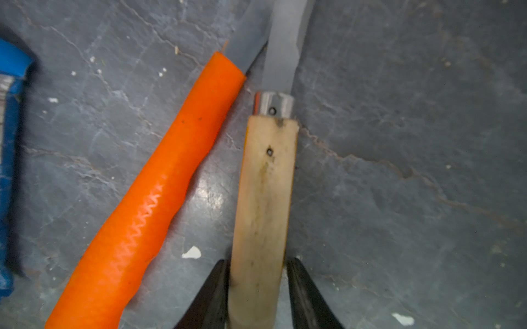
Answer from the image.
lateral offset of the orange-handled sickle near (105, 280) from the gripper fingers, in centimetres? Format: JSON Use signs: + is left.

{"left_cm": 6.9}

